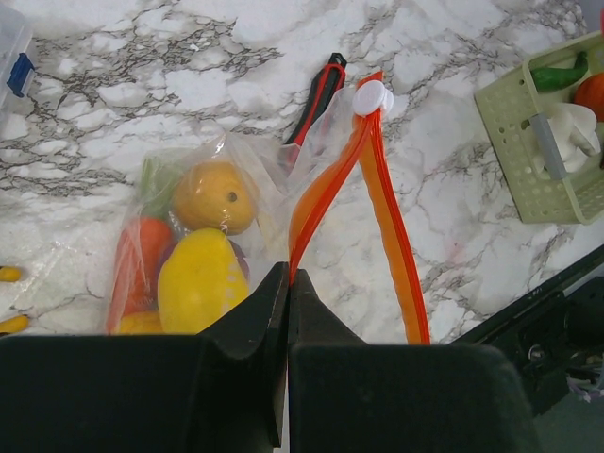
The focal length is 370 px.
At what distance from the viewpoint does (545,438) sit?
0.487 metres

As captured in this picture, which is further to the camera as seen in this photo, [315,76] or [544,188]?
[544,188]

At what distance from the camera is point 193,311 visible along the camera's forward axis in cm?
22.3

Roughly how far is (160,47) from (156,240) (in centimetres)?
19.1

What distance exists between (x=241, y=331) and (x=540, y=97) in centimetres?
62.2

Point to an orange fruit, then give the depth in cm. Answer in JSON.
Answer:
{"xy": [212, 197], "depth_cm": 26.7}

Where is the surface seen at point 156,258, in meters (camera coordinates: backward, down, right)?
(-0.284, 0.021, -0.114)

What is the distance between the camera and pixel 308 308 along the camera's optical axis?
0.096 meters

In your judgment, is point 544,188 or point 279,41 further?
point 544,188

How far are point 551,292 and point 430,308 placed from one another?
217 mm

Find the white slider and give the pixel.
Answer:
[373, 98]

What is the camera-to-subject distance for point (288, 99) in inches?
15.36

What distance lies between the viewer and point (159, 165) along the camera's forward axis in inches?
13.21

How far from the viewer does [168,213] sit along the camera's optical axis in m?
0.294

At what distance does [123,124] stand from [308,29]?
0.223 metres

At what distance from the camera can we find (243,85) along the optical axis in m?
0.373

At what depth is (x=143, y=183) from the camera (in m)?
0.321

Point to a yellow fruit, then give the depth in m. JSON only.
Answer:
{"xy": [198, 278], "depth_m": 0.229}

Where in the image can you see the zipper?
(327, 188)

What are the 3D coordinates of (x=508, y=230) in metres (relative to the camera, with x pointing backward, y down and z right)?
(-0.496, 0.000, 0.275)

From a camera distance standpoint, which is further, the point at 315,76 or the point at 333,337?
the point at 315,76
